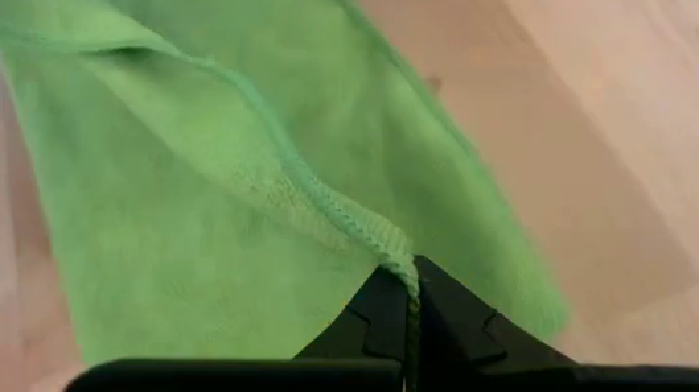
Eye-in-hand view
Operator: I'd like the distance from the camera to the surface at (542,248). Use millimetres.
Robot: 168 mm
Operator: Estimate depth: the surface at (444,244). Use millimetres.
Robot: 174 mm
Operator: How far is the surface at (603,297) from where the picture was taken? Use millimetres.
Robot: 158 mm
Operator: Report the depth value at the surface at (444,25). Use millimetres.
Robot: 214 mm
